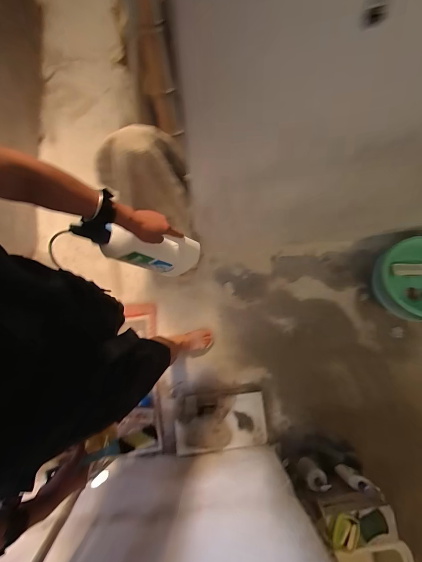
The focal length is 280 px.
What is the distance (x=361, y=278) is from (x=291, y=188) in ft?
2.610

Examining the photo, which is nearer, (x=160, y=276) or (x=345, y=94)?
(x=345, y=94)

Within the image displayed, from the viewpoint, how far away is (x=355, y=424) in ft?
4.029

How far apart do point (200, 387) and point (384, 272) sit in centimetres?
96.6

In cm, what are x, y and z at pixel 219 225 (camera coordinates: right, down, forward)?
(3.2, -20.5, 101.2)

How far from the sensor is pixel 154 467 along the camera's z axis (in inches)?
43.29

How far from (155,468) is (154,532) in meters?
0.423

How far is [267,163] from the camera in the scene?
65.0cm

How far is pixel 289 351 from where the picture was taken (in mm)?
1303

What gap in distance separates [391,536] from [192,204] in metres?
1.339

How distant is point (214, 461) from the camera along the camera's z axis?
1080 mm

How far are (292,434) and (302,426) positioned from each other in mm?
58

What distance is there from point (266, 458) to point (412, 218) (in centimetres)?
111.4

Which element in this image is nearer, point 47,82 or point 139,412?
point 139,412

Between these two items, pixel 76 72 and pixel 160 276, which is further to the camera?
pixel 76 72

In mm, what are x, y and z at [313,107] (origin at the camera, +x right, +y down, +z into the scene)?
(184, -313, 497)

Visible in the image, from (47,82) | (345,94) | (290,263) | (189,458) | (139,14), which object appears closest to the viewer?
(345,94)

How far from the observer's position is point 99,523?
76.5cm

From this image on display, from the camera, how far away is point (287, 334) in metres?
1.320

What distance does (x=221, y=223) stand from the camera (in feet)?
3.287

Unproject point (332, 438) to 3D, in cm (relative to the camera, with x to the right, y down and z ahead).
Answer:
(53.9, 70.0, 122.4)

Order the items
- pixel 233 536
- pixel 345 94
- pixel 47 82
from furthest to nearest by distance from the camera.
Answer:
pixel 47 82 > pixel 233 536 > pixel 345 94

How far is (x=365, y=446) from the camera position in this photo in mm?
1233
